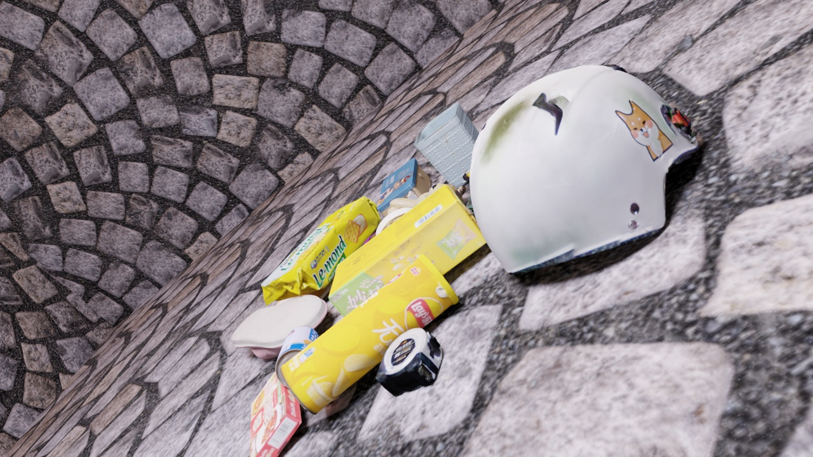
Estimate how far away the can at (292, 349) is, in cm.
80.8
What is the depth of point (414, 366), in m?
0.608
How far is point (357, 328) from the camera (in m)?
0.644
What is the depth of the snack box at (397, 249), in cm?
79.9
